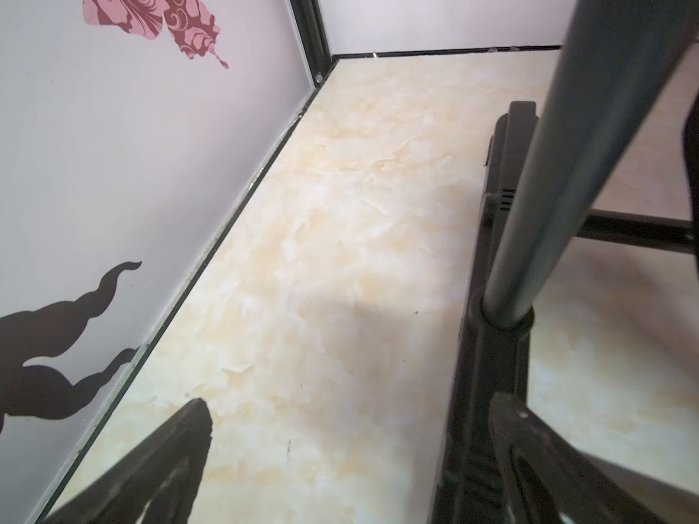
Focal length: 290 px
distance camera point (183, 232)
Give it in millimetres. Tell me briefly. Maybe 327 mm.
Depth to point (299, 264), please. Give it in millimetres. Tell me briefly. Close to 260 mm.
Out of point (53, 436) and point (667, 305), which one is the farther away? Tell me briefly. Point (53, 436) is the farther one.
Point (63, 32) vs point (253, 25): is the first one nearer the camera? yes
